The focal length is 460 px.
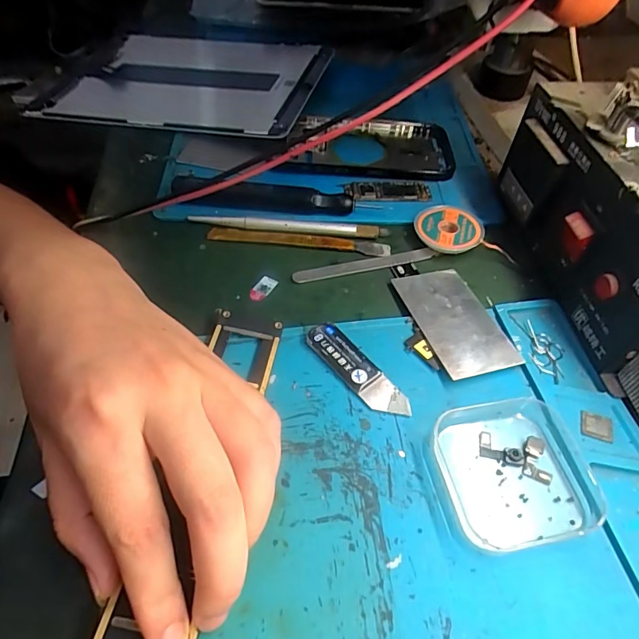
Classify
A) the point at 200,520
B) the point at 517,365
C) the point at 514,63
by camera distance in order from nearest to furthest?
the point at 200,520 < the point at 517,365 < the point at 514,63

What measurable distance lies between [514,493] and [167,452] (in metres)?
0.15

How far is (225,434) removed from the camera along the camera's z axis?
166 millimetres

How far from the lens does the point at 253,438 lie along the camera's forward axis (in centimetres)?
16.9

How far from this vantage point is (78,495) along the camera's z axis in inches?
6.61

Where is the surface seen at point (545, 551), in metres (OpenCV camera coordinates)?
(0.094, 0.097, 0.189)

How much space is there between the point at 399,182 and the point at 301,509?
0.24 metres

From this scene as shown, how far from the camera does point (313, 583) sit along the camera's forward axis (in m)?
0.18

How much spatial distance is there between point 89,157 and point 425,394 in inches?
32.67

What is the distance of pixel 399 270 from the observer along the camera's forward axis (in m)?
0.29

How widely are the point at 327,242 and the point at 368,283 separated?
0.04 metres

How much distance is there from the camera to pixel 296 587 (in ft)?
0.58

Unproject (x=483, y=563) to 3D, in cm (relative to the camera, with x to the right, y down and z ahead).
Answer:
(6.7, 10.0, 18.5)

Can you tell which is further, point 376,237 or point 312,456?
point 376,237

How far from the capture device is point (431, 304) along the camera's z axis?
0.27 metres

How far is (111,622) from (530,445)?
188mm

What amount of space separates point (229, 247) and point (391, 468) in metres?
0.18

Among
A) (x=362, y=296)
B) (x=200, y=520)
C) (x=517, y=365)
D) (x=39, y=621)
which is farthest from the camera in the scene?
(x=362, y=296)

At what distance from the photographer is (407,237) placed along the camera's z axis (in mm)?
305

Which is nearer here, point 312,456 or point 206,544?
point 206,544

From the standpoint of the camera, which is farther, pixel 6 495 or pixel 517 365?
pixel 517 365

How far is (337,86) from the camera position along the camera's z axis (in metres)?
0.41

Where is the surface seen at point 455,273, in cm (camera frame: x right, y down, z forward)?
(8.6, -2.9, 28.9)
